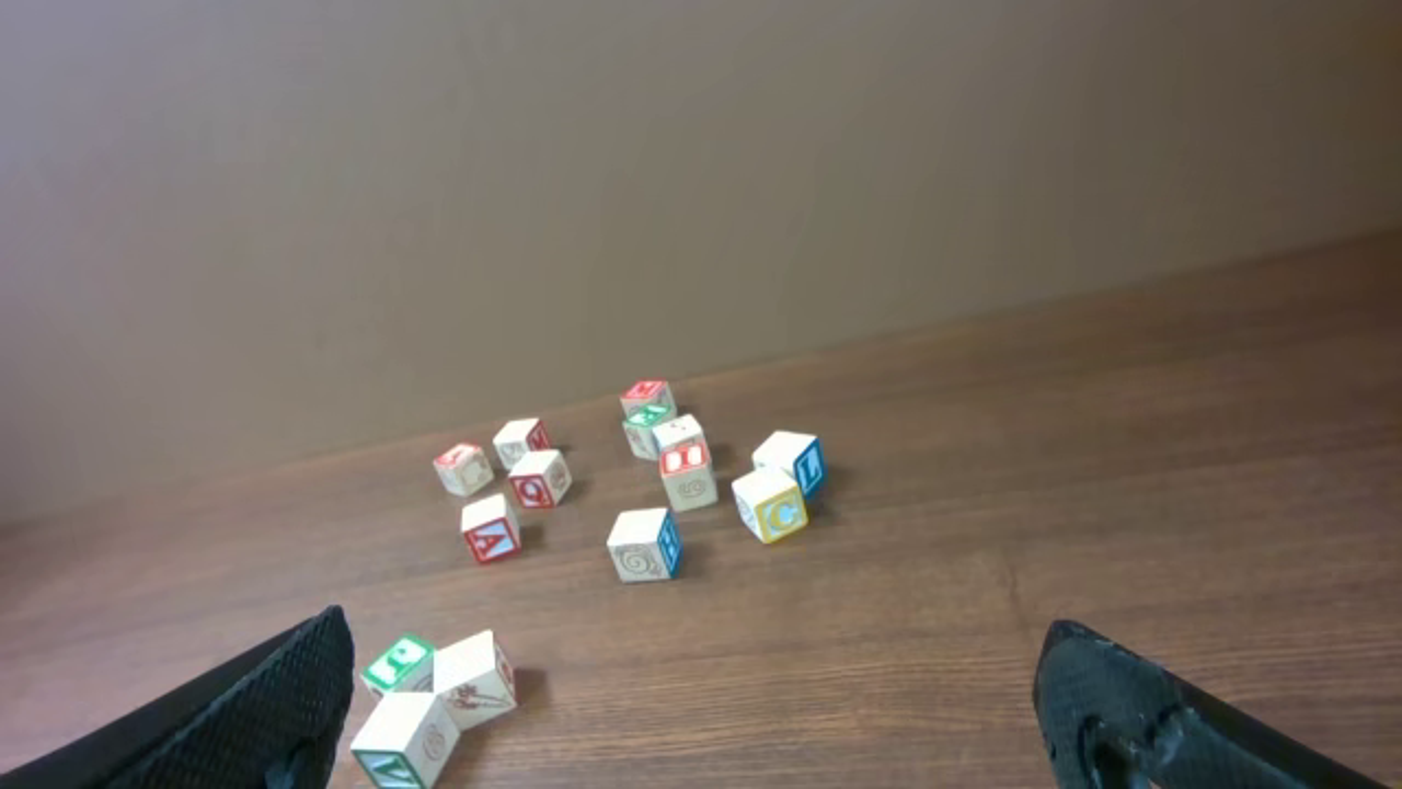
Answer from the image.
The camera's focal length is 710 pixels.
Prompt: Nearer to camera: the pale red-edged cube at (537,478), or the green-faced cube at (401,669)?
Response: green-faced cube

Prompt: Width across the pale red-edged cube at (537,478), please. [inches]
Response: 1.5

